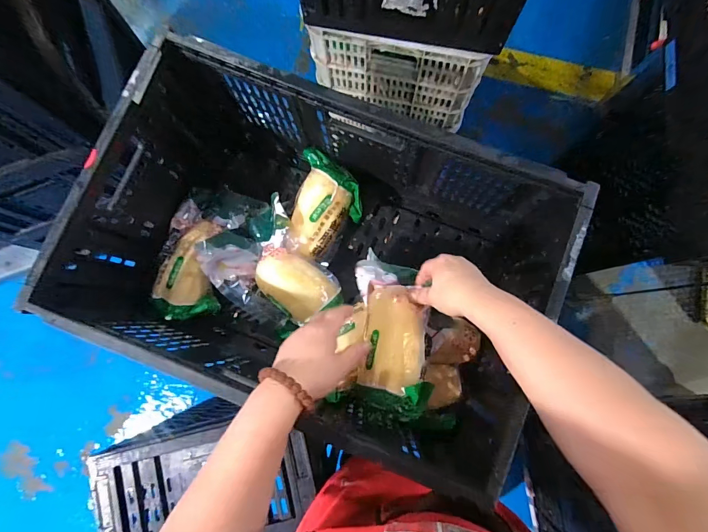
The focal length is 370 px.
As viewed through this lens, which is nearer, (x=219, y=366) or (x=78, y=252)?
(x=78, y=252)

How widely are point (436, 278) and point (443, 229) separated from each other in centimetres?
25.1

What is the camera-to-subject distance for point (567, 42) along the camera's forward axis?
5.732ft

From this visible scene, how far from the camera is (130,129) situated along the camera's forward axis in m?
0.50

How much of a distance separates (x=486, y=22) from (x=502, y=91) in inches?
31.20

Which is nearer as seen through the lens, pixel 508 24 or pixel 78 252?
pixel 78 252

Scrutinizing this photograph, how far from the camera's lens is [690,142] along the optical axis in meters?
1.02

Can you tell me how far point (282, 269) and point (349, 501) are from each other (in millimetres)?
361

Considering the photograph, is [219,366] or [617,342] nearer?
[219,366]

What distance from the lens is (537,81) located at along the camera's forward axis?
4.815 feet

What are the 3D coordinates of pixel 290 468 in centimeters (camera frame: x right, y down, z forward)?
(-11.7, 37.1, 68.2)

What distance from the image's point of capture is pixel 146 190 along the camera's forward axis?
1.853 ft

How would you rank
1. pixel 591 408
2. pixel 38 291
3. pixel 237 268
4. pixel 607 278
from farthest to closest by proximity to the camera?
1. pixel 607 278
2. pixel 237 268
3. pixel 38 291
4. pixel 591 408

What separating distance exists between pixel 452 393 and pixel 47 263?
1.859ft

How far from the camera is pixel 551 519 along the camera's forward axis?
3.626ft

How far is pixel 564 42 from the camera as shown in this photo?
5.770ft

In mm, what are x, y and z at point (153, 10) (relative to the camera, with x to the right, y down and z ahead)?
(-831, -1062, 1574)

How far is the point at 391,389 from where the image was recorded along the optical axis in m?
0.47

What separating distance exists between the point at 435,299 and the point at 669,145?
1.10 metres

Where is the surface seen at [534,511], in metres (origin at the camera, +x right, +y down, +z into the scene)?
(0.561, 0.760, 1.144)

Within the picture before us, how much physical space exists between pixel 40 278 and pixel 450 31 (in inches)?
30.54

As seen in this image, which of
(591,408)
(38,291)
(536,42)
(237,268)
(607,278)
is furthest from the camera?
(536,42)

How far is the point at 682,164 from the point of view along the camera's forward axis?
3.445ft
